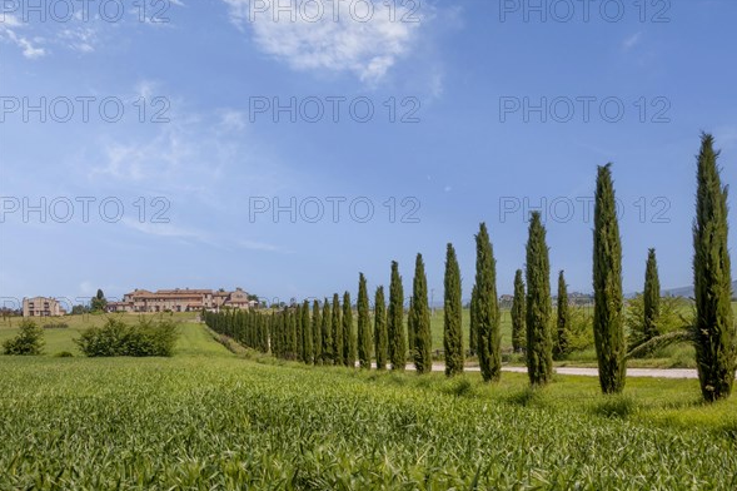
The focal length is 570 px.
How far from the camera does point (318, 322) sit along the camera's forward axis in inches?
1703

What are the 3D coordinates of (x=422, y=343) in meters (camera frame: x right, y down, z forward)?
(2.64, 4.83, 27.92)

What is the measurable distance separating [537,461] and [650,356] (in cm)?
2900

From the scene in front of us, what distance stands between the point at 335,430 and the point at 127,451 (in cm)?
265

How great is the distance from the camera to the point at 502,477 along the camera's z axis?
4560 millimetres

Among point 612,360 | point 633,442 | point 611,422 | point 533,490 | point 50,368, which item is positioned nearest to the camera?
point 533,490

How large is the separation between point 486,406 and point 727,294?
753 cm

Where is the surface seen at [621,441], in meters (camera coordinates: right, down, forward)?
(3.39, 2.63, 7.61)

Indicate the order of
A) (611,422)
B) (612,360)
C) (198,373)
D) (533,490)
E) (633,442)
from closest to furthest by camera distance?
(533,490) < (633,442) < (611,422) < (612,360) < (198,373)

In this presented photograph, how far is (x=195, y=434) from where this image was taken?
7.26 meters

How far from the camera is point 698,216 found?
47.2 ft

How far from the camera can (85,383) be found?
18.3 metres

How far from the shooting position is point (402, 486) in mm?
4143

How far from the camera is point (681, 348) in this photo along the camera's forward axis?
97.1ft

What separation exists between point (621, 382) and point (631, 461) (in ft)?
33.4

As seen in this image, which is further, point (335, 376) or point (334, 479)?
point (335, 376)

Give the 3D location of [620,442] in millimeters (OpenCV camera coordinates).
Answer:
(3301, 2589, 7456)

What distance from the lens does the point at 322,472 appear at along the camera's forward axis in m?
4.83

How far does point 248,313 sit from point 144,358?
31418 mm

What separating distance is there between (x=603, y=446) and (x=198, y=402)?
709 centimetres

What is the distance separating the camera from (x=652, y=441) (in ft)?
25.9

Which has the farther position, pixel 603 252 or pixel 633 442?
pixel 603 252
